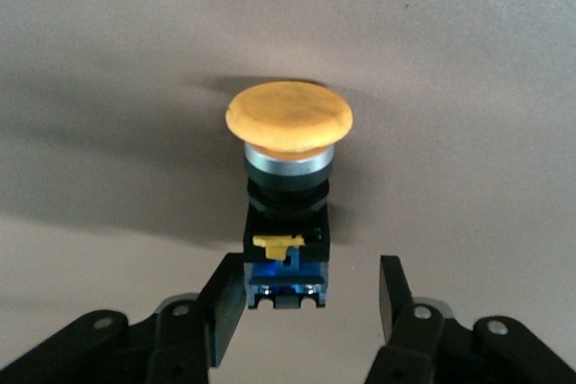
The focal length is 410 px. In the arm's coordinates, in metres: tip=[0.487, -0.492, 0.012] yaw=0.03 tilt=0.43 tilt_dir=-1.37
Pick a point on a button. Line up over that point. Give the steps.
Button: at (289, 115)
Spot straight below the gripper: (310, 259)
Offset right in the picture ≈ -0.003 m
Offset up in the picture ≈ 0.083 m
Picture right, in the arm's axes = (cos(yaw), sin(yaw)) = (cos(0.03), sin(0.03)) = (1.000, 0.030)
Picture up, in the arm's axes = (-sin(yaw), cos(yaw)) = (-0.030, 1.000)
Move = offset right × picture right + offset up × picture up = -0.003 × (1.000, 0.030) + 0.083 × (-0.030, 1.000) = (-0.005, 0.083) m
Goal = tip + move = (0.487, -0.492) + (-0.005, 0.083) = (0.482, -0.409) m
Length of the move = √((-0.005)² + 0.083²) = 0.083 m
Lined up to begin with (within 0.02 m)? 0.083 ≥ 0.02, so no
